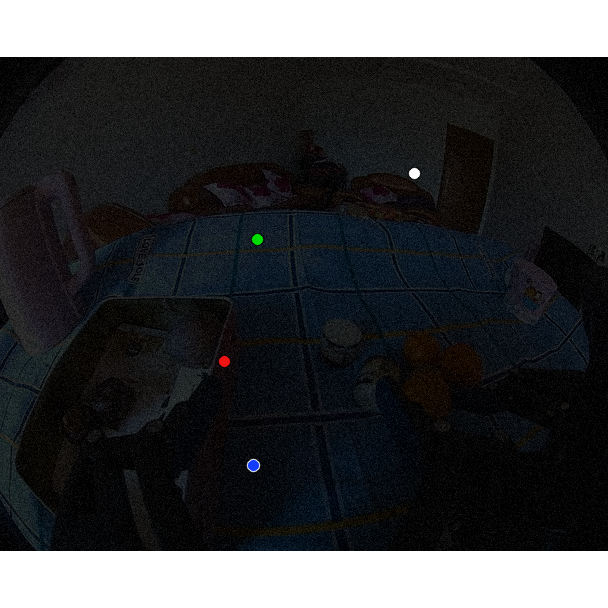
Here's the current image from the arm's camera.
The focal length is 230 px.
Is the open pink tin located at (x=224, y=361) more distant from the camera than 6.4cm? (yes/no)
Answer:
Yes.
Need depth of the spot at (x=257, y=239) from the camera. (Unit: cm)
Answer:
32.2cm.
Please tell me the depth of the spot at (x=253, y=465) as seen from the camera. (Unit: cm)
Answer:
12.5cm.
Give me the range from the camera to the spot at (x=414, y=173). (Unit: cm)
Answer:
301.2cm.
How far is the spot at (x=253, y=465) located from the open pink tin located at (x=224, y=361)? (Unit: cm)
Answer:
7.2cm.
